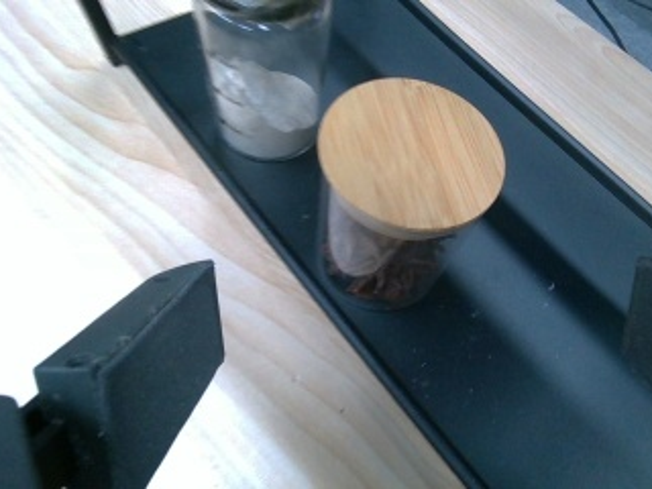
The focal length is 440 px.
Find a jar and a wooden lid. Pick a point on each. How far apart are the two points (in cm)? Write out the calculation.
Jar: at (265, 35), depth ~ 18.0 cm
Wooden lid: at (408, 145), depth ~ 15.8 cm
Difference across the image ~ 7.6 cm
Depth difference = 18.0 - 15.8 = 2.2 cm
Distance = sqrt(difference across the image**2 + depth difference**2) = sqrt(7.6**2 + 2.2**2) = 7.9 cm
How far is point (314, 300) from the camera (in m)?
0.213
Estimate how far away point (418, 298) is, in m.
0.218
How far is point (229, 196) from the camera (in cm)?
25.0
